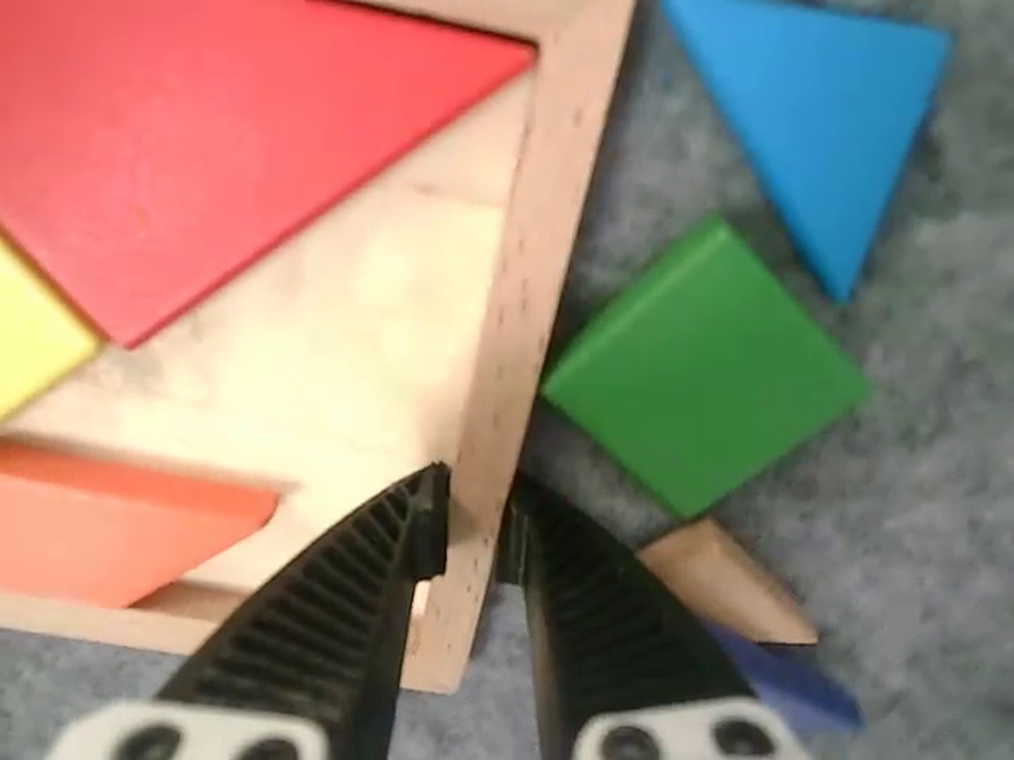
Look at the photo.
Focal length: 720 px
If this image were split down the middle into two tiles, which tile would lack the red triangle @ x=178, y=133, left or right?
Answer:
right
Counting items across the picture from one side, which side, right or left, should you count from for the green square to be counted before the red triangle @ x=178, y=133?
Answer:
right
